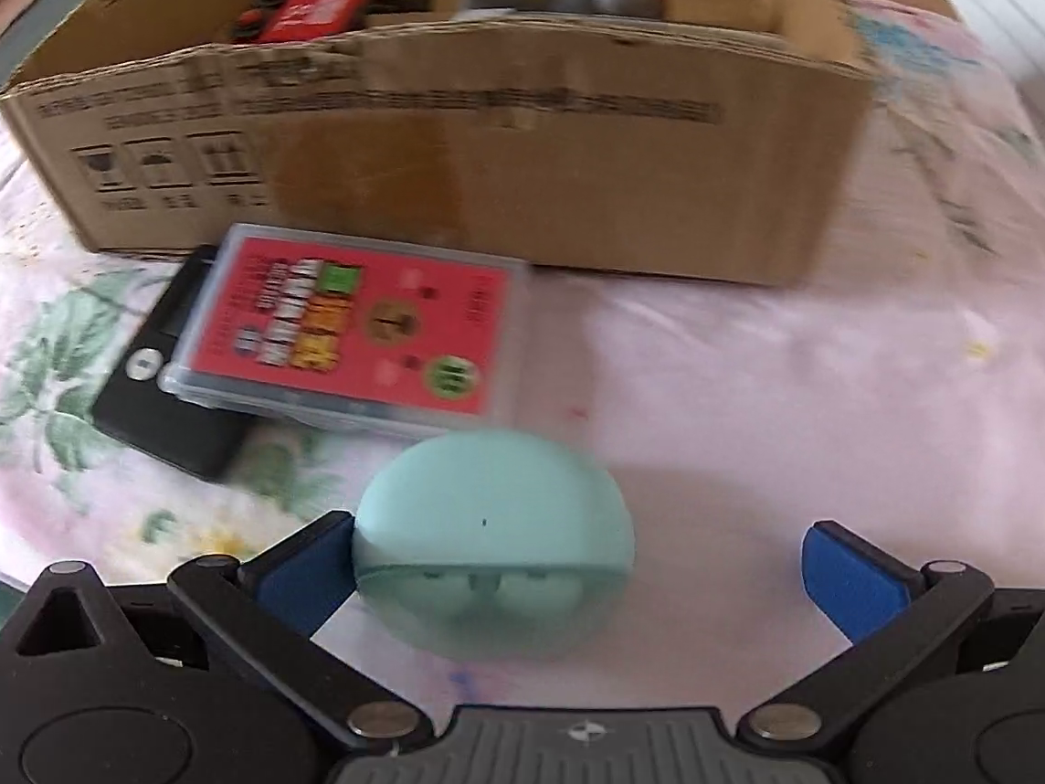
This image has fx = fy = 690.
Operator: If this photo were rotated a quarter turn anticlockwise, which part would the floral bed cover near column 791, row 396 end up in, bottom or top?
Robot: Top.
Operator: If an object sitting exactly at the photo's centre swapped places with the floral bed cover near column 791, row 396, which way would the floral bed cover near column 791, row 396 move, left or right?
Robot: Left.
